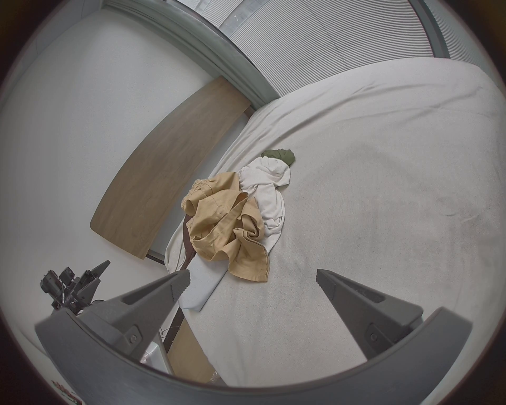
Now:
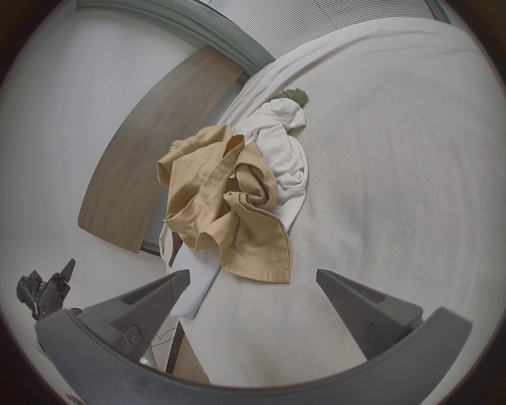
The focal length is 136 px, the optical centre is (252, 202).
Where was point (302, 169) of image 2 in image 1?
[281, 217]
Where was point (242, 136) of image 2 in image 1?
[247, 193]
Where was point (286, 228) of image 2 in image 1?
[267, 252]
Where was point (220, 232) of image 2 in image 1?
[230, 251]
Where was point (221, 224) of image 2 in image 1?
[231, 246]
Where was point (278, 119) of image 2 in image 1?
[271, 177]
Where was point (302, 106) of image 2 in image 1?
[290, 165]
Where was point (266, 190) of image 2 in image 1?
[258, 230]
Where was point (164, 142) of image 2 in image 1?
[177, 164]
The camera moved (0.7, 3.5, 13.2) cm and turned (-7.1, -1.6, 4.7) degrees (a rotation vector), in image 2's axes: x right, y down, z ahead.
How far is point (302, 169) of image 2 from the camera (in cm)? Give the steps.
Match in image 1: (281, 217)
Lens distortion: small
With the camera's turn undone = (281, 217) rotated by (7.1, 1.6, -4.7) degrees = (285, 198)
Parallax in y = 198 - 169 = 29 px
Pixels from centre = 198 - 202 = -4 px
Depth = (focal length * move down - pixels from centre * move ahead) / parallax = (136 * 3.5 - (-4) * 13.2) / 29 = (476 - (-52.8)) / 29 = 528.8 / 29 = 18.2 cm
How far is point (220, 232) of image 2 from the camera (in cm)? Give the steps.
Match in image 1: (230, 251)
Lens distortion: small
With the camera's turn undone = (230, 251) rotated by (7.1, 1.6, -4.7) degrees = (238, 234)
Parallax in x = 238 - 220 = 18 px
Pixels from centre = 238 - 252 = -14 px
Depth = (focal length * move right - pixels from centre * move ahead) / parallax = (136 * 0.7 - (-14) * 13.2) / 18 = (95.2 - (-184.8)) / 18 = 280 / 18 = 15.6 cm
